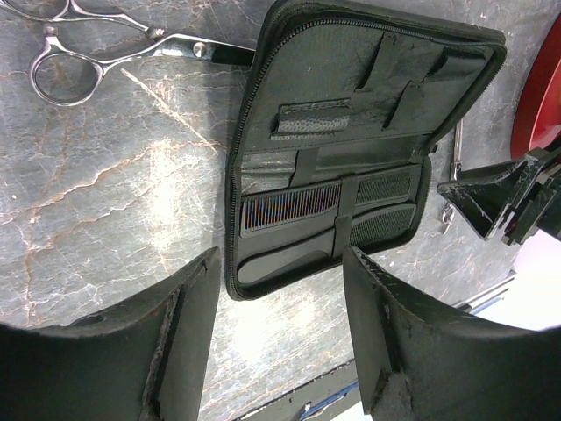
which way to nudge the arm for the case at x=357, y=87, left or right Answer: Right
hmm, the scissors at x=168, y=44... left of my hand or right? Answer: Left
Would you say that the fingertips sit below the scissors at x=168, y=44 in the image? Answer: Yep
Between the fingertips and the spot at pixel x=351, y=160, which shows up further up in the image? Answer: The spot at pixel x=351, y=160
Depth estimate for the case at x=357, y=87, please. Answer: 21.6 cm
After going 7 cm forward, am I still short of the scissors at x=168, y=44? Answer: Yep
